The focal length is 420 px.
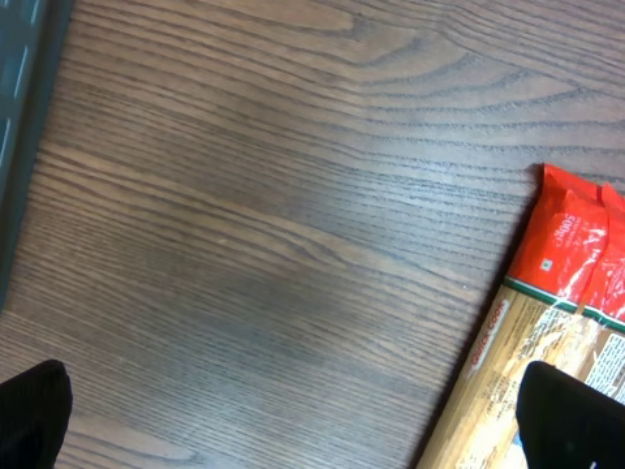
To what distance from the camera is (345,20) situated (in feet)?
0.800

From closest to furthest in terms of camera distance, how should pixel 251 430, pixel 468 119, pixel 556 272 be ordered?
1. pixel 556 272
2. pixel 468 119
3. pixel 251 430

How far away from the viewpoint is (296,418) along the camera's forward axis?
26.7 cm

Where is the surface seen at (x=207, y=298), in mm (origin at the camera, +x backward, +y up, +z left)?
(-260, -40, 66)

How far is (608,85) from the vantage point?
0.246 metres

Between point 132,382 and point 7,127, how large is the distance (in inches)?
6.58

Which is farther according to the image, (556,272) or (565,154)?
(565,154)

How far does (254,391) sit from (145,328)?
3.15 inches

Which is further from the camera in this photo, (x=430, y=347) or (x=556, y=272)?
(x=430, y=347)

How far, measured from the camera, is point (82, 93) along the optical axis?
0.817ft

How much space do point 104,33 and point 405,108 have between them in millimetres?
185

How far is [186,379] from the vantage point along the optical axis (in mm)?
266

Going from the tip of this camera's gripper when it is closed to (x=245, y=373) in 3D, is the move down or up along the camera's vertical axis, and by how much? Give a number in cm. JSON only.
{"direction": "down", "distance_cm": 5.4}

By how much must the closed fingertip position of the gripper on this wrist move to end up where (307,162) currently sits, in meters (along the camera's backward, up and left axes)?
(-0.157, 0.077, -0.003)

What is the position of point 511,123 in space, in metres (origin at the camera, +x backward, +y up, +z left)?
(-0.248, 0.064, -0.113)

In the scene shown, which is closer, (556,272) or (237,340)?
(556,272)

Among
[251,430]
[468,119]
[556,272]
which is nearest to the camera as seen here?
[556,272]

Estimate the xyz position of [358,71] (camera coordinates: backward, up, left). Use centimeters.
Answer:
(-24.6, 9.5, -2.6)

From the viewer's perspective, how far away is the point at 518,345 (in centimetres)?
23.4

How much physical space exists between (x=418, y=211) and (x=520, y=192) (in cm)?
5.9

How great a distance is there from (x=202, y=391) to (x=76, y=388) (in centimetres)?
8.5

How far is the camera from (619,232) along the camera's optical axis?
0.736 ft

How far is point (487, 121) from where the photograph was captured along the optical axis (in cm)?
24.8

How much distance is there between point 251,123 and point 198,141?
0.112 ft

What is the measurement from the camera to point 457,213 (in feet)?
0.831

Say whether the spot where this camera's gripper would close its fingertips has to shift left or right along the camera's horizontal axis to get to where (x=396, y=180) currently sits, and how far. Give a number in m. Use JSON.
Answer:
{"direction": "right", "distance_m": 0.055}

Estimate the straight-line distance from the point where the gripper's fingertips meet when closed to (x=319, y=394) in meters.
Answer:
0.183
